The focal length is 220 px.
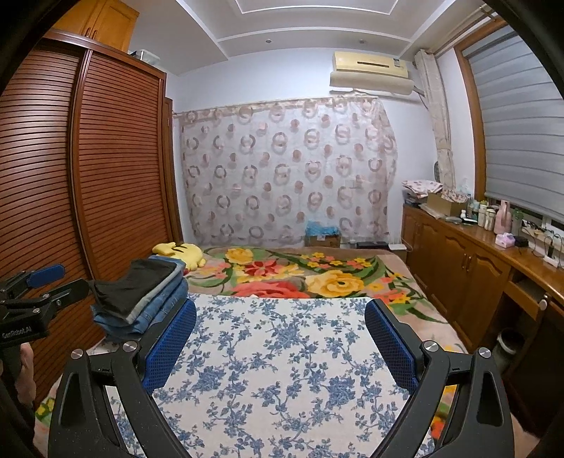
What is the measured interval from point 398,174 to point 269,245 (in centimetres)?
151.8

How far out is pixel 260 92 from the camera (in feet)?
5.956

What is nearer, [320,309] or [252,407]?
[252,407]

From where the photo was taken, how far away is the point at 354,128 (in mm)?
1808

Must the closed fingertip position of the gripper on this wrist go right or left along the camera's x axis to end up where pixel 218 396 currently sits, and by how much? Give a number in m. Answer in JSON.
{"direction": "left", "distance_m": 0.101}

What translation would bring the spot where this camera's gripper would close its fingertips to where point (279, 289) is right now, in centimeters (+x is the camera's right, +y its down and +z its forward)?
(-1.4, 21.0, 98.9)

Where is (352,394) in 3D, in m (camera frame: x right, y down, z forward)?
(0.109, 0.236, 0.265)

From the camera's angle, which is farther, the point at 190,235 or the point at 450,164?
the point at 190,235

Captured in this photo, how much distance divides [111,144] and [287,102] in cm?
163.3

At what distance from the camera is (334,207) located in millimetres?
2080

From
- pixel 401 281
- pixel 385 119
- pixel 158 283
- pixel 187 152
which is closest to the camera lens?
pixel 158 283

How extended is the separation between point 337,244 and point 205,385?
1.770 metres

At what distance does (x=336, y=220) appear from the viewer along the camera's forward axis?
2116mm

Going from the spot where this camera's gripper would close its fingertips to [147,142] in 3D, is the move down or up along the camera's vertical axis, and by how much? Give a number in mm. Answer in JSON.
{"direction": "up", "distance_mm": 634}

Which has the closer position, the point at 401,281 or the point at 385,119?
the point at 401,281

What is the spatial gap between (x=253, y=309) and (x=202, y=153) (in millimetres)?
2040

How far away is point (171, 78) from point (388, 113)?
2419mm

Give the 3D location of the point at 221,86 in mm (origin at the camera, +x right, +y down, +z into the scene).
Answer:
(-634, -1650, 1827)

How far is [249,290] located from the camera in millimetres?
1114

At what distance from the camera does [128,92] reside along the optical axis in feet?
2.481

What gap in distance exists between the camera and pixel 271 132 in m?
1.929

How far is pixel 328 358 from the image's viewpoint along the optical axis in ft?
1.140

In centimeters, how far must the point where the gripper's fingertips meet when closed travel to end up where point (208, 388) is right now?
28.7

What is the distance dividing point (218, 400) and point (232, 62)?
2656 millimetres

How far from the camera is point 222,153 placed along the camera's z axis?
2.038 metres

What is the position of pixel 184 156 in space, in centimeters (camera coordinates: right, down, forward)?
(-104.8, -92.8, 208.0)

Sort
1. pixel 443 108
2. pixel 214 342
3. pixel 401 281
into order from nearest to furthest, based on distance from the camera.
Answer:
pixel 214 342
pixel 401 281
pixel 443 108
